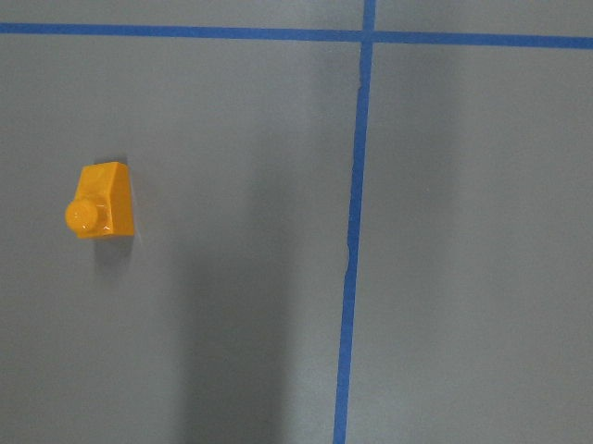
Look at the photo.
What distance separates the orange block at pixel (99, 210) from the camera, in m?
Close to 0.334 m.
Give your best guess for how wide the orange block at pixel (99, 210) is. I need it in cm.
Looks like 5.2 cm.
